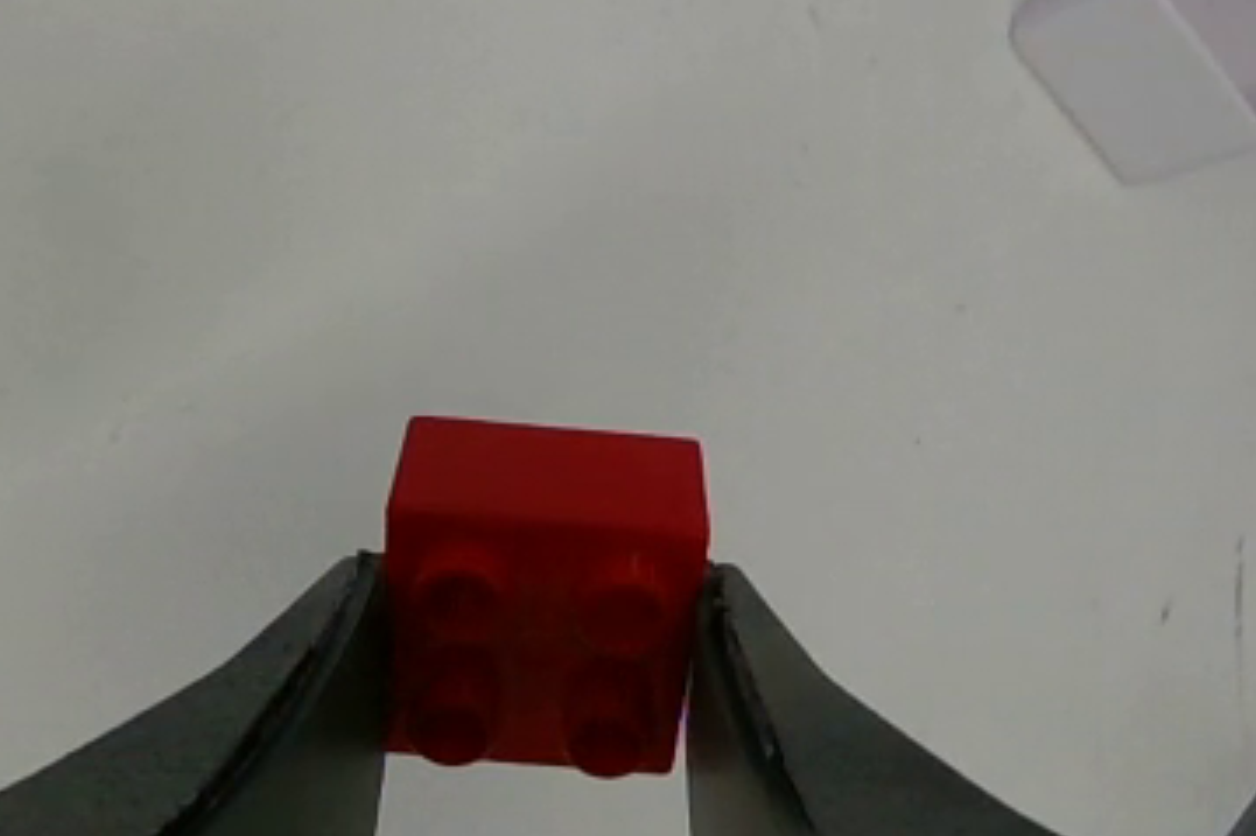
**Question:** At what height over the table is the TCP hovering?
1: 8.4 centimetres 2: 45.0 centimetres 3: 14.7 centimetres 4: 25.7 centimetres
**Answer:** 4

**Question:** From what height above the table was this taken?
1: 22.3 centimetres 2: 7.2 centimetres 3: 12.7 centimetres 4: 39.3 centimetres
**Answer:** 4

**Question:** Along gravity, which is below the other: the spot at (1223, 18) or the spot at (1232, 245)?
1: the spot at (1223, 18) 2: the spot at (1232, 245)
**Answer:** 2

